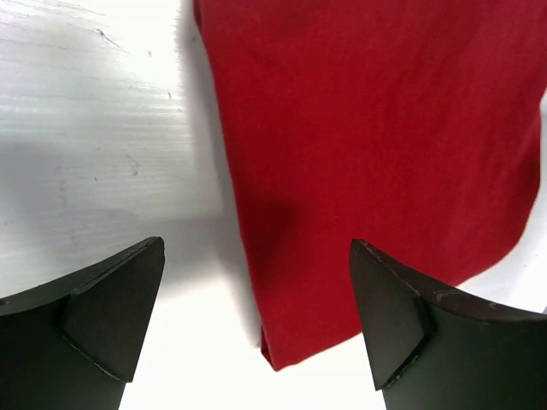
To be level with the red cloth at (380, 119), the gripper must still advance 0.081m.
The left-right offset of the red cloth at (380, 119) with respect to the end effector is 0.070m right.
